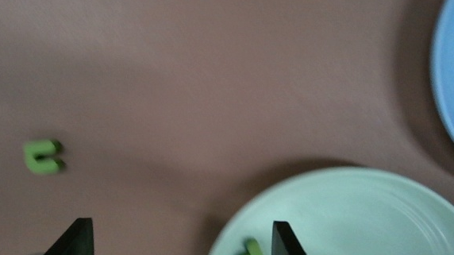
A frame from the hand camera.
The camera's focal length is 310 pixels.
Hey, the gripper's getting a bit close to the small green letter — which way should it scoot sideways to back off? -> right
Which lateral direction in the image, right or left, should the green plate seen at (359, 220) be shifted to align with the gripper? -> left
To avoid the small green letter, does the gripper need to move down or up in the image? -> down
